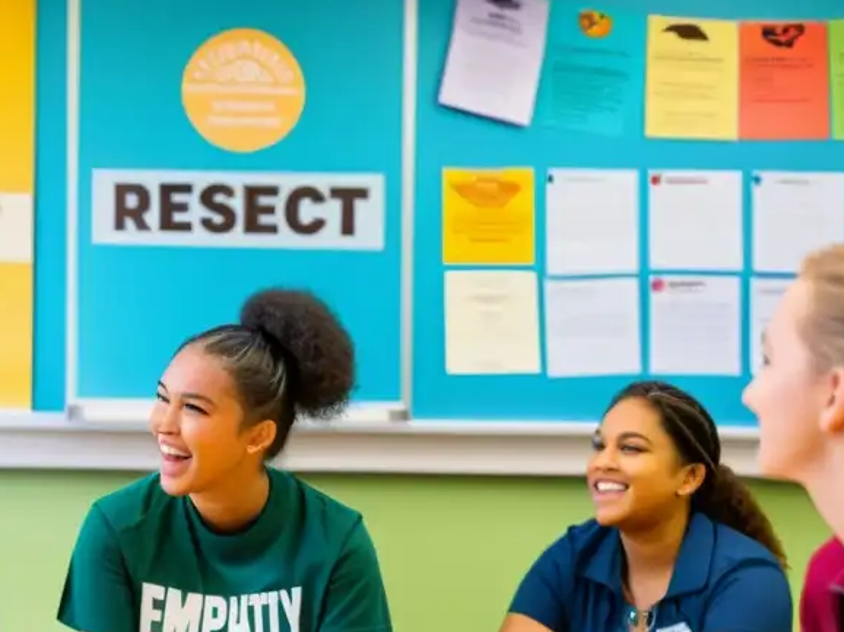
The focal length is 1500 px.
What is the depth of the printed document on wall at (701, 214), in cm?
299.4
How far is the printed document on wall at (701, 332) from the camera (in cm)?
300.0
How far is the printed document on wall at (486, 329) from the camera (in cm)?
300.8
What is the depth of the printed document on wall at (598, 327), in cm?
300.4
